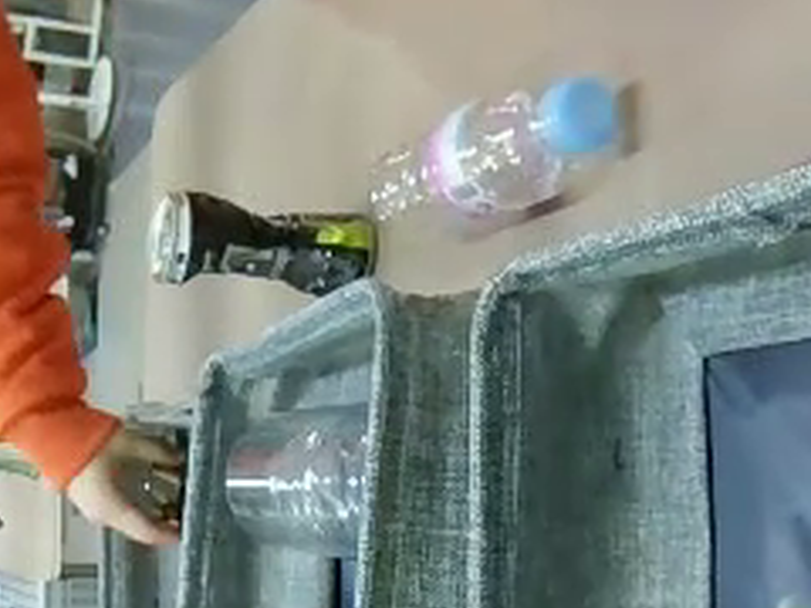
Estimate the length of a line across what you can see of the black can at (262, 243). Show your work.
True size ~ 13.3 cm
Opposite edges: (154, 234), (376, 254)
Apparent size = sqrt((376 - 154)**2 + (254 - 234)**2) = 223 px
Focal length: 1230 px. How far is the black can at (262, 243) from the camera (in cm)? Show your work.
Depth = focal length * true size / apparent size = 1230 * 13.3 / 223 = 73.4 cm
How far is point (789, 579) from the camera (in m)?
0.403
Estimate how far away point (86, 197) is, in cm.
509.5
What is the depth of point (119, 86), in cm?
501.3
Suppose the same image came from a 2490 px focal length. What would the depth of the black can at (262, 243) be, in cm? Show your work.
Depth = focal length * true size / apparent size = 2490 * 13.3 / 223 = 148.5 cm
